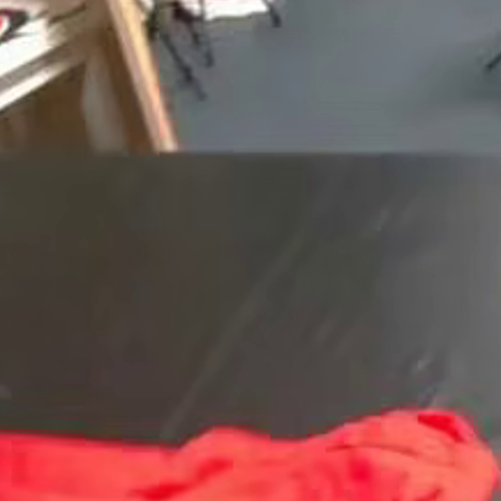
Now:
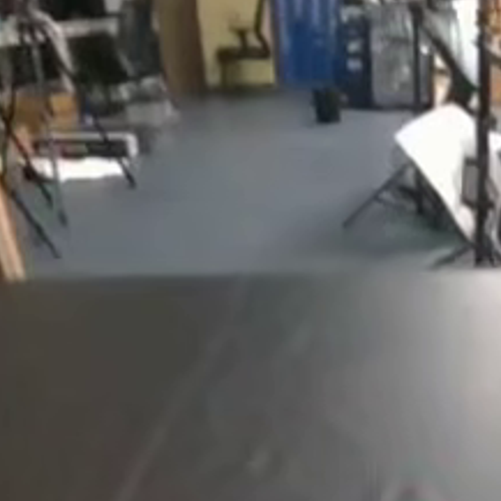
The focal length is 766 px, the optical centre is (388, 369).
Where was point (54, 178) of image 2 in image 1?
[201, 17]
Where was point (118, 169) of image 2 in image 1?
[264, 7]
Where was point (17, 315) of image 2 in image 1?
[150, 189]
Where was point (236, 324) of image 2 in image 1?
[330, 206]
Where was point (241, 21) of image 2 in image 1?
out of view
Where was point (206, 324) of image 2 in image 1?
[305, 205]
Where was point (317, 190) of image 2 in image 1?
[462, 30]
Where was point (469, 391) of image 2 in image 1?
out of view
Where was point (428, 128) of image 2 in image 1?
out of view
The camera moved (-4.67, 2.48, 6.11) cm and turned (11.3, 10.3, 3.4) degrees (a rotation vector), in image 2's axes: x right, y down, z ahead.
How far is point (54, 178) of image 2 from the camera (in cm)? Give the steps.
Same point in image 1: (201, 17)
Lens distortion: small
Corrected for the turn = (201, 17) rotated by (-11.3, -10.3, -3.4) degrees = (48, 187)
Shift in y = 187 − 178 = 9 px, too small to triangulate
Depth ≈ 384.4 cm
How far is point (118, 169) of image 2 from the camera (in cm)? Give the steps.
Same point in image 1: (264, 7)
Lens distortion: small
Corrected for the turn = (264, 7) rotated by (-11.3, -10.3, -3.4) degrees = (114, 178)
Shift in y = 178 − 169 = 9 px, too small to triangulate
Depth ≈ 428.8 cm
